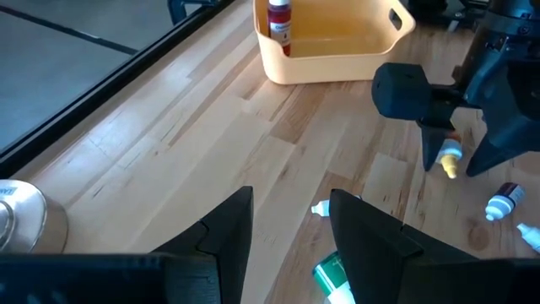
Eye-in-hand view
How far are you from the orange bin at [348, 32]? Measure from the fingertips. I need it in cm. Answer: Around 42.6 centimeters to the orange bin at [348, 32].
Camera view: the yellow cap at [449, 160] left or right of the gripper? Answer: Confirmed: right.
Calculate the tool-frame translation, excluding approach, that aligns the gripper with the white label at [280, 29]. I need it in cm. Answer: Go 0.1 centimeters to the right and 9.0 centimeters up.
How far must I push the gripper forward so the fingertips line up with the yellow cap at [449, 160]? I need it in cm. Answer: 16.1 centimeters or so.
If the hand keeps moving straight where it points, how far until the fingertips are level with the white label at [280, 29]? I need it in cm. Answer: Looks like 32.9 centimeters.
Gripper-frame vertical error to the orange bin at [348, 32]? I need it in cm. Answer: The TCP, moving up or down in the end effector's frame to center on the orange bin at [348, 32], needs to go 9.1 centimeters up.
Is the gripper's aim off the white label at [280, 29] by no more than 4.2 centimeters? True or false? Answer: False.
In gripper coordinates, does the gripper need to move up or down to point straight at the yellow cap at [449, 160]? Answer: For pointing at the yellow cap at [449, 160], the required vertical shift in the gripper frame is down.
